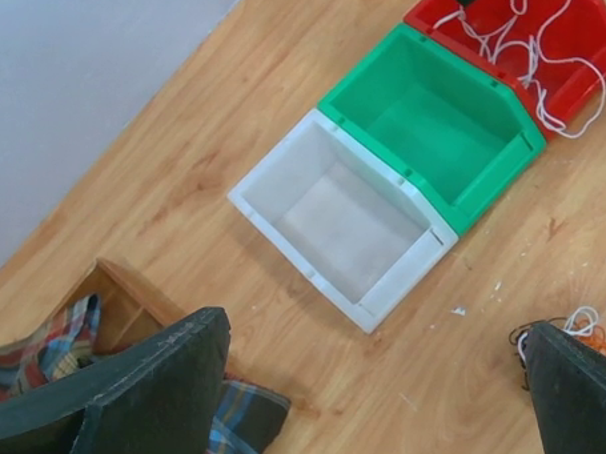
Estimate, in the real 3D scene, the distance from the spot at pixel (401,89) to the spot at pixel (72,181). In millimetres, please.
Answer: 417
So which is further, the spot at pixel (346,422) or the spot at pixel (65,44)?
Answer: spot at pixel (65,44)
Quick check: how far is the spot at pixel (516,85) from the spot at pixel (500,280) (millimetres)?
Answer: 175
